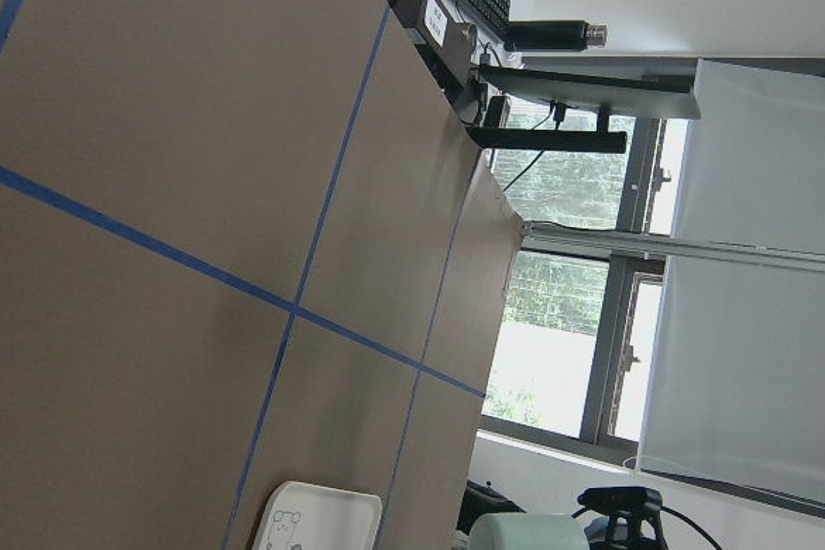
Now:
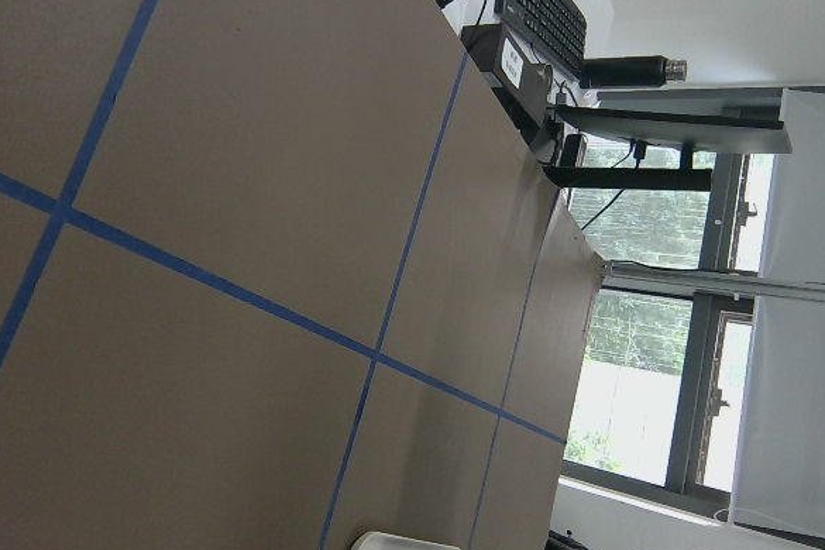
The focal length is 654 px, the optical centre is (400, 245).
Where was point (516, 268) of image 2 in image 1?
[438, 226]
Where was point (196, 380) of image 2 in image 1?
[103, 331]
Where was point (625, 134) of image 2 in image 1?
[545, 96]
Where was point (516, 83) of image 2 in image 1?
[440, 41]
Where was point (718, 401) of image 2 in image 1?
[630, 357]
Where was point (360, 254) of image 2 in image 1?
[277, 207]
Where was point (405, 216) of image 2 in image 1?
[324, 170]
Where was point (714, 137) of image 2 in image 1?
[628, 100]
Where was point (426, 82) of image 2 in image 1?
[346, 34]
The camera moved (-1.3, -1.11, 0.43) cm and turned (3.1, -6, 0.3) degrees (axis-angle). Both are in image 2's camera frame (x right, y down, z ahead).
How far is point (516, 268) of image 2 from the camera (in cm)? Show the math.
Same point in image 1: (438, 226)
Lens distortion: small
Corrected for the turn = (438, 226) rotated by (-3.1, 6, -0.3) degrees = (507, 261)
Parallax in x = 507 − 516 = -9 px, too small to triangulate
Depth ≈ 103.4 cm
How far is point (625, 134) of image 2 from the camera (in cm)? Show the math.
Same point in image 1: (545, 96)
Lens distortion: small
Corrected for the turn = (545, 96) rotated by (-3.1, 6, -0.3) degrees = (616, 128)
Parallax in x = 616 − 625 = -9 px, too small to triangulate
Depth ≈ 111.7 cm
